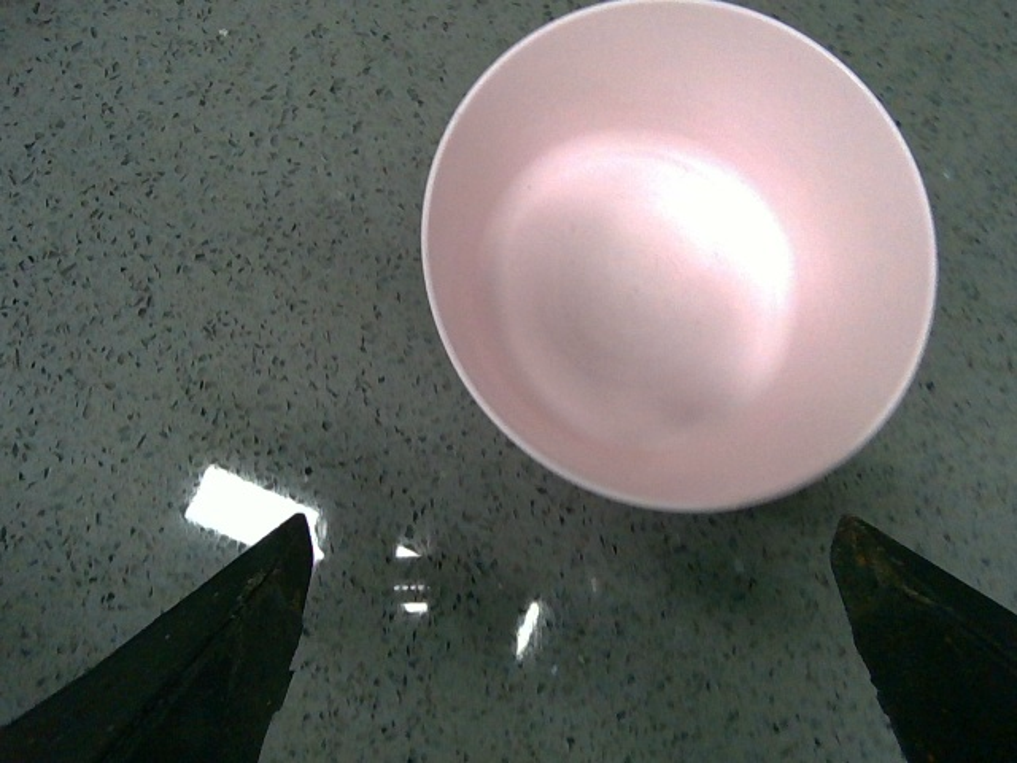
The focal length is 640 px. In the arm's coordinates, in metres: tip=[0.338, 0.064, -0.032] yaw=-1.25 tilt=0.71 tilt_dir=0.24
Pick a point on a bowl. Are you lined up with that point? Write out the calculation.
Bowl: at (679, 239)
Going straight down, the gripper lands at: (517, 520)
Gap right in the picture ≈ 0.046 m
Gap up in the picture ≈ 0.082 m
Picture right, in the arm's axes = (cos(yaw), sin(yaw)) = (cos(-1.25), sin(-1.25)) = (0.315, -0.949)
Picture up, in the arm's axes = (-sin(yaw), cos(yaw)) = (0.949, 0.315)
Move = gap right × picture right + gap up × picture up = 0.046 × (0.315, -0.949) + 0.082 × (0.949, 0.315) = (0.092, -0.018) m
New position = tip + move = (0.338, 0.064) + (0.092, -0.018) = (0.430, 0.046) m
Distance to move = √(0.092² + (-0.018)²) = 0.094 m
Lined up (within 0.02 m)? 0.094 ≥ 0.02, so no
